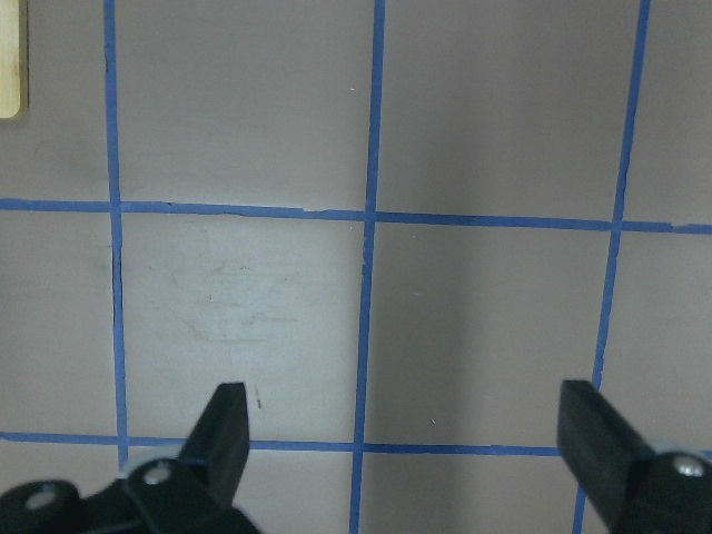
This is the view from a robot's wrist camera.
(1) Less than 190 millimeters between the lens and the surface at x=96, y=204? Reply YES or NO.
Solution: NO
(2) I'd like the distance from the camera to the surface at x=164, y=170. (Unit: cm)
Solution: About 47.5 centimeters
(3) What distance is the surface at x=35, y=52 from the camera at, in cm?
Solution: About 45.4 centimeters
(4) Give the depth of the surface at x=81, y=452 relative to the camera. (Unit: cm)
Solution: About 52.0 centimeters
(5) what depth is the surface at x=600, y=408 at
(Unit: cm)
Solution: About 12.4 centimeters
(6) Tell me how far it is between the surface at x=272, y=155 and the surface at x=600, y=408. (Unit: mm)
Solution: About 402 millimeters
